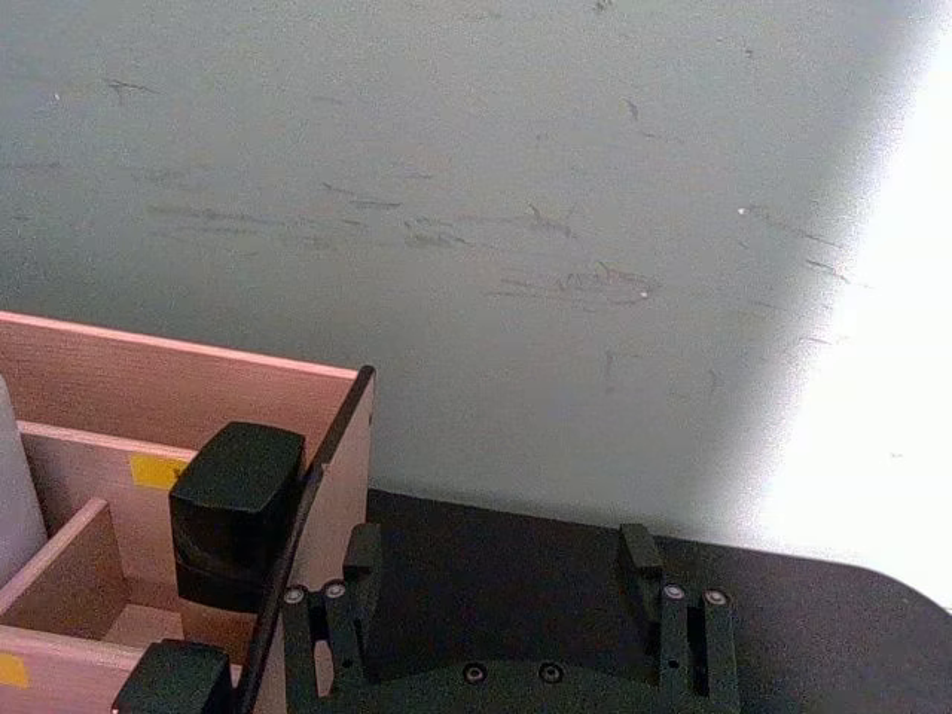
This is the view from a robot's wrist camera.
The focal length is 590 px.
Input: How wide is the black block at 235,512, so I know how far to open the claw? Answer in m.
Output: 0.034 meters
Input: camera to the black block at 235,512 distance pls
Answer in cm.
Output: 15.3 centimeters
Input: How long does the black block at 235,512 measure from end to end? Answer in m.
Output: 0.053 meters
